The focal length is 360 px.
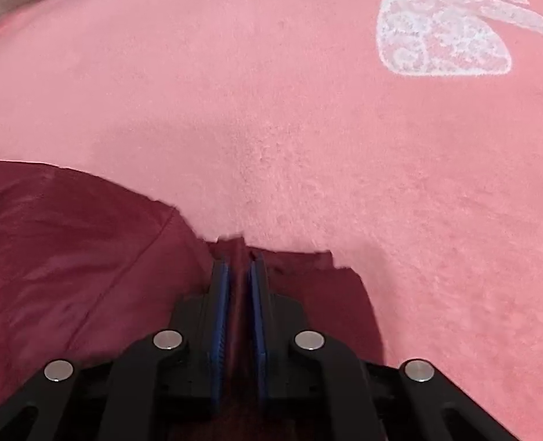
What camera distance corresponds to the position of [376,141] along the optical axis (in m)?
0.178

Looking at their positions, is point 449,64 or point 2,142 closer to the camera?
point 449,64

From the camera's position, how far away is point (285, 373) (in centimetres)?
7.2

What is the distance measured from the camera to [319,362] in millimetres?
72

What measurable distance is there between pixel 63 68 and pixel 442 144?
0.982 feet

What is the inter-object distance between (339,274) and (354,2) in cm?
22.6

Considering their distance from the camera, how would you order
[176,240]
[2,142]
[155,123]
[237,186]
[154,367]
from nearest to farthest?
1. [154,367]
2. [176,240]
3. [237,186]
4. [155,123]
5. [2,142]

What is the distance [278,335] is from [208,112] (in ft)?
0.498

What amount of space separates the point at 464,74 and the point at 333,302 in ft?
0.569

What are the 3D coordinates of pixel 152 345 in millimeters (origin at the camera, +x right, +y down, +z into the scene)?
(-25, 27, 71)

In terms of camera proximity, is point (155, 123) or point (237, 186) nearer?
point (237, 186)

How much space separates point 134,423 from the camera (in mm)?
52

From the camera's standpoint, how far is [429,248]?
14.7 cm

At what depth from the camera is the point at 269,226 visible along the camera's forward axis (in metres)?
0.161

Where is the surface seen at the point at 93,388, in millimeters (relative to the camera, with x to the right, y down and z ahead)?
(-36, 37, 63)

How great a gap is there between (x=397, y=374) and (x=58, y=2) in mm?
467

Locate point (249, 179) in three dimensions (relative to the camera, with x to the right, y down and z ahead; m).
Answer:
(-0.011, -0.020, 0.174)

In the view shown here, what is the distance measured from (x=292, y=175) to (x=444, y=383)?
126 mm

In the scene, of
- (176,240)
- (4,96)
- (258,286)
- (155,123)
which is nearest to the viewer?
(258,286)

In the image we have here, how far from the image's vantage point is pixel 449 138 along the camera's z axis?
0.174 metres

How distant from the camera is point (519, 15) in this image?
0.237m

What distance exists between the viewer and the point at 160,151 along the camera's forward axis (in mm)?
189

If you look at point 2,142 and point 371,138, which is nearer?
point 371,138
